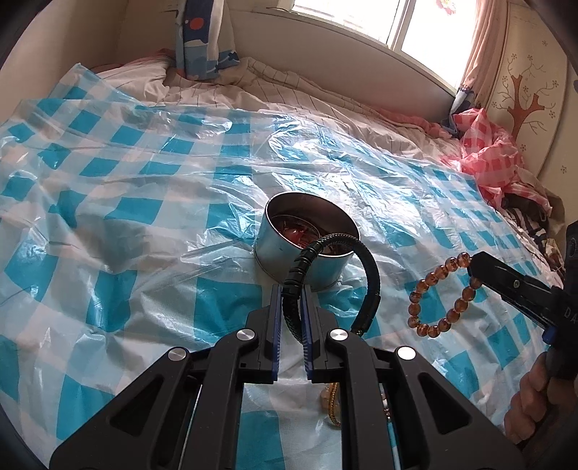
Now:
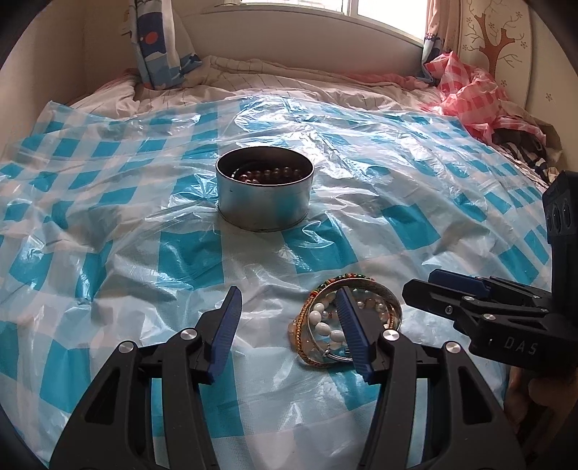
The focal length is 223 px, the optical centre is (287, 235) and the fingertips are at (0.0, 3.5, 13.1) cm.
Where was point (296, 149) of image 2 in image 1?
[334, 199]
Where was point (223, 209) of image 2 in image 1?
[263, 257]
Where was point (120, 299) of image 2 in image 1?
[149, 345]
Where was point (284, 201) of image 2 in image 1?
[327, 264]
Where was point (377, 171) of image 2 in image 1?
[404, 240]
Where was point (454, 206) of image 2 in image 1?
[464, 287]
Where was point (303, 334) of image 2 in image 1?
[335, 401]
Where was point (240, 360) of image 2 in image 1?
[283, 423]
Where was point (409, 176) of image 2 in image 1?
[431, 251]
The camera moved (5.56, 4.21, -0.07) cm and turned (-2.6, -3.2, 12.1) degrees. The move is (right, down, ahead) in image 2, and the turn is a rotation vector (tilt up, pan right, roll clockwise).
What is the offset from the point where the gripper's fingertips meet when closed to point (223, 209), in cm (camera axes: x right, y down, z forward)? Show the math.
In image 1: (263, 257)
Lens distortion: small
Corrected for the turn = (263, 257) rotated by (2.6, 3.2, -12.1) degrees = (280, 250)
Parallax in x = 280 − 223 = 57 px
Pixels from centre = 280 − 287 = -7 px
Depth = (focal length × move right − pixels from centre × move ahead) / parallax = (223 × 5.56 − (-7) × (-0.07)) / 57 = (1239.88 − 0.49) / 57 = 1239.39 / 57 = 21.7 cm
Right of the camera ≈ -6.4 cm
Down from the camera ≈ -2.7 cm
Offset = (right, down, depth) − fingertips = (-6.4, -2.7, 21.7) − (0.0, 3.5, 13.1) = (-6.4, -6.2, 8.6) cm
Between the fingers? no
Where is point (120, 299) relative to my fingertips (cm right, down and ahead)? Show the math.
In image 1: (149, 345)
Lens distortion: too large to triangulate
Estimated depth ≈ 12.9 cm
Right of the camera ≈ -12.6 cm
Down from the camera ≈ 4.8 cm
Offset = (right, down, depth) − fingertips = (-12.6, 4.8, 12.9) − (0.0, 3.5, 13.1) = (-12.6, 1.3, -0.2) cm
Between the fingers? no
